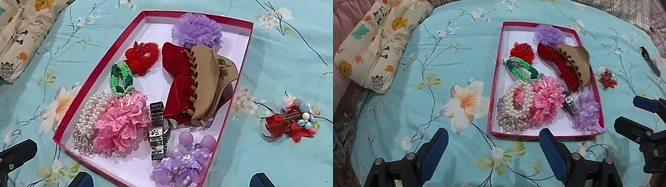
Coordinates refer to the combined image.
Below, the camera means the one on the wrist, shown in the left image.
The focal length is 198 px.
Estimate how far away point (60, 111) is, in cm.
30.2
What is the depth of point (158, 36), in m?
0.335
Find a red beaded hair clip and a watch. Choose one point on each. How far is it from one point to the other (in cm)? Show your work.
Red beaded hair clip: pixel (292, 121), depth ≈ 20.7 cm
Watch: pixel (158, 133), depth ≈ 22.5 cm
Gap across the image ≈ 16.3 cm
Depth gap = 22.5 − 20.7 = 1.8 cm
Distance = √(gap across the image² + depth gap²) = √(16.3² + 1.8²) = 16.4 cm
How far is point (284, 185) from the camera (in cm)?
18.0
